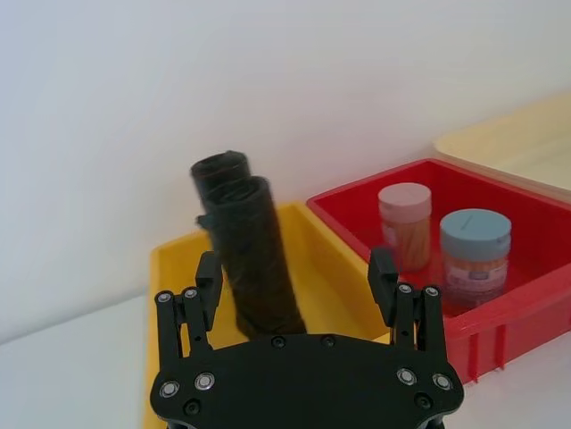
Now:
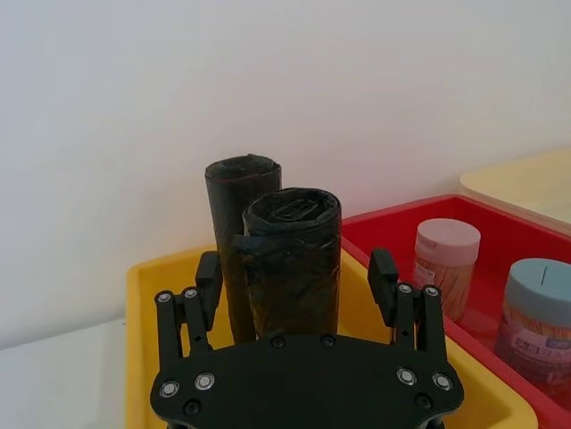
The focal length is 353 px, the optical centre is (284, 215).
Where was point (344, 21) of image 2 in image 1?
[301, 23]
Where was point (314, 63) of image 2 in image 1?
[280, 63]
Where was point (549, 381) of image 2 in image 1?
[477, 305]
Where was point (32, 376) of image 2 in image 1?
[93, 336]
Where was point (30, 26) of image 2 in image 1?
[53, 78]
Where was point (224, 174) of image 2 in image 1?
[202, 171]
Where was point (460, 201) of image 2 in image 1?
[432, 165]
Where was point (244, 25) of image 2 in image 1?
[214, 43]
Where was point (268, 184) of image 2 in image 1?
[237, 174]
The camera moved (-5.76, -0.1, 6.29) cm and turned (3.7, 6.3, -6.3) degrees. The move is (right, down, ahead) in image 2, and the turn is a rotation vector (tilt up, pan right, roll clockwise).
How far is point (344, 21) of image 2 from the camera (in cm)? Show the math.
Same point in image 1: (301, 23)
Lens distortion: small
With the camera's turn undone = (301, 23) rotated by (-3.7, -6.3, 6.3) degrees = (281, 53)
Parallax in x = 281 - 344 = -63 px
Pixels from centre = 281 - 284 = -3 px
Depth = (focal length * move right - pixels from centre * move ahead) / parallax = (353 * (-5.76) - (-3) * 6.29) / (-63) = (-2033.28 - (-18.87)) / (-63) = -2014.41 / (-63) = 32.0 cm
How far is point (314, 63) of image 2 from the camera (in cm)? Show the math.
Same point in image 1: (280, 63)
Lens distortion: small
With the camera's turn undone = (280, 63) rotated by (-3.7, -6.3, 6.3) degrees = (257, 87)
Parallax in x = 257 - 314 = -57 px
Pixels from centre = 257 - 284 = -27 px
Depth = (focal length * move right - pixels from centre * move ahead) / parallax = (353 * (-5.76) - (-27) * 6.29) / (-57) = (-2033.28 - (-169.83)) / (-57) = -1863.45 / (-57) = 32.7 cm
